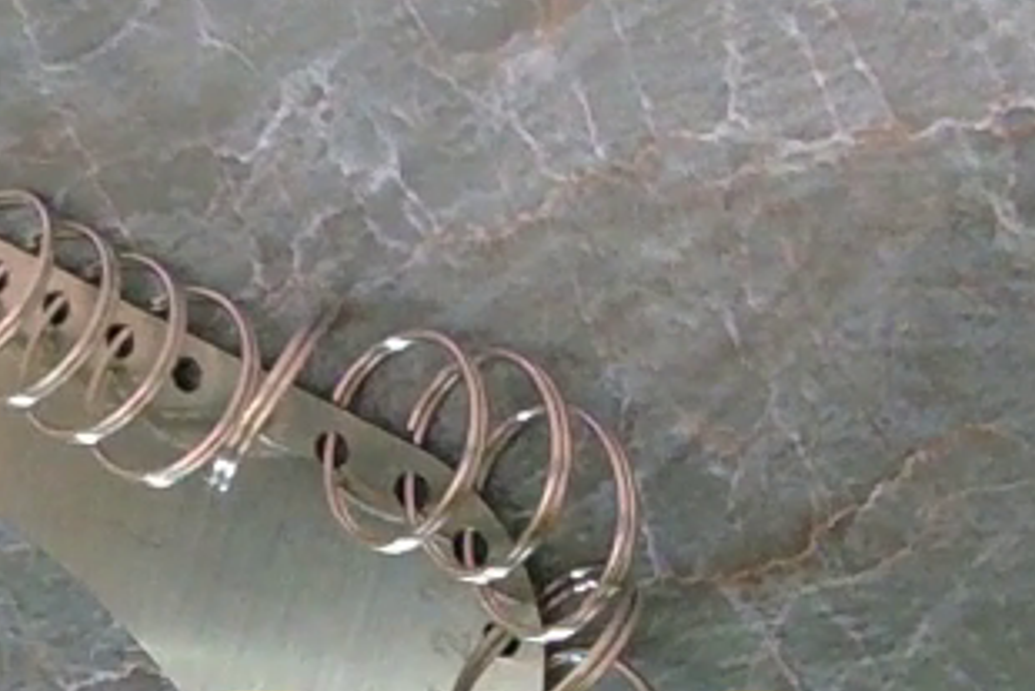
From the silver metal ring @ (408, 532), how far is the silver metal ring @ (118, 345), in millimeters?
~42 millimetres
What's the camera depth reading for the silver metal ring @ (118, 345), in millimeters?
~151 millimetres
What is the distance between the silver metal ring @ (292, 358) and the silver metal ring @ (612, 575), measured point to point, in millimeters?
~43 millimetres
